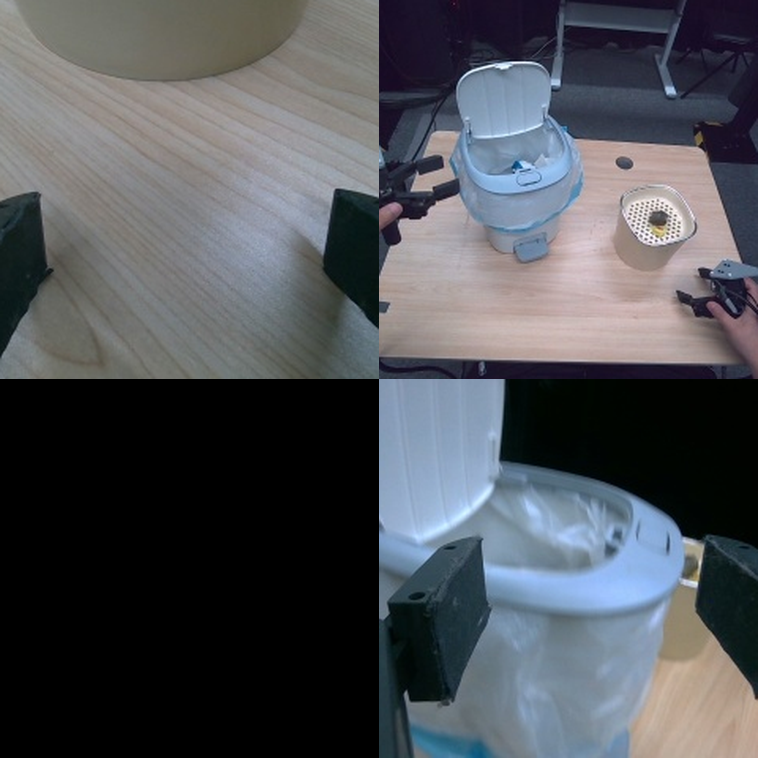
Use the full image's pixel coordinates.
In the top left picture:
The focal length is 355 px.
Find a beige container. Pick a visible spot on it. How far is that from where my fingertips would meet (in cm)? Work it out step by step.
Where the fingertips would meet: at (183, 204), depth: about 11.2 cm
Beige container: at (161, 29), depth: about 11.7 cm
Ahead = object depth - fingertip depth = 11.7 - 11.2 = 0.5 cm
Right of the fingertips: about -0.7 cm
Down from the fingertips: about -5.7 cm
Total distance = sqrt(ahead^2 + right^2 + down^2) = sqrt(0.5^2 + (-0.7)^2 + (-5.7)^2) = 5.8 cm
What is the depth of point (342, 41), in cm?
14.8
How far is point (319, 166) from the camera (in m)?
0.12
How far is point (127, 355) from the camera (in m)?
0.09
